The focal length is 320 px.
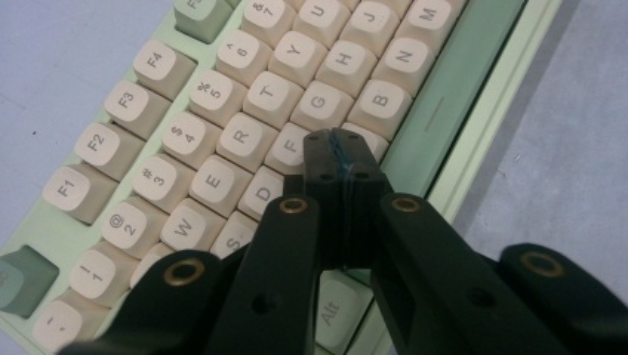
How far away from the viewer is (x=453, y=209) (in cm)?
10.6

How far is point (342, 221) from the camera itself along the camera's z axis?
0.277 ft

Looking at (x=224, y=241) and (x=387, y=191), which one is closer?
(x=387, y=191)

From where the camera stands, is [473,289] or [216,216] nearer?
[473,289]

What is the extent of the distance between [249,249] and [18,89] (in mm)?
212

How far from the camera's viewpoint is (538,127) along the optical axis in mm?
126

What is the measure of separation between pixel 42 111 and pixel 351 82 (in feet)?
0.582

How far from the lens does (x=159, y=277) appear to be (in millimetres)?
60

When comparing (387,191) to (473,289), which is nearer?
(473,289)

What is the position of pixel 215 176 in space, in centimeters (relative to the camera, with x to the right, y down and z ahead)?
(-3.5, 0.0, 11.2)

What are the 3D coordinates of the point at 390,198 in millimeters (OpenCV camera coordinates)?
(19, 5, 79)

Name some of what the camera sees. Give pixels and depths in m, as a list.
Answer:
- green space bar (446, 104): 0.106 m

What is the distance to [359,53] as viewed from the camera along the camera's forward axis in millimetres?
116

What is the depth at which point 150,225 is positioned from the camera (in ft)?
0.364

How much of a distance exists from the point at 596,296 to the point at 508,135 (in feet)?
0.286

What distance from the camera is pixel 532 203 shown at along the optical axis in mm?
120

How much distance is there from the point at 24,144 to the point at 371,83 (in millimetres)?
189

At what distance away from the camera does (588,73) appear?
0.128 metres
